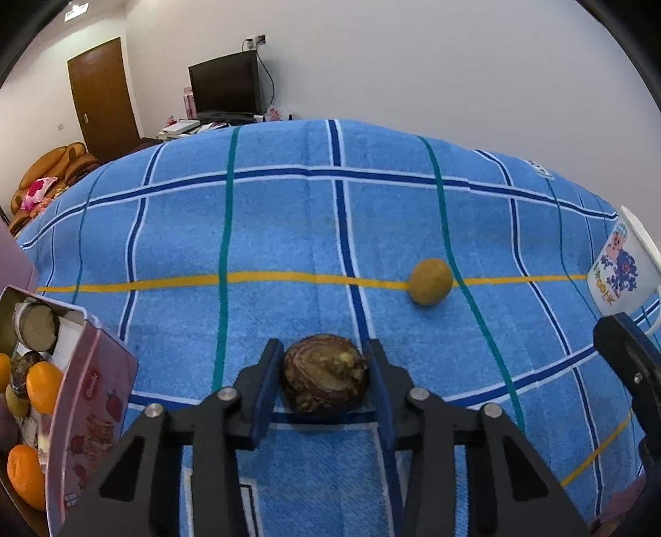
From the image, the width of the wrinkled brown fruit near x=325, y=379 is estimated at 0.04 meters.
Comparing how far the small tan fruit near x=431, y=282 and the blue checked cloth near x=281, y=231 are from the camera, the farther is the blue checked cloth.
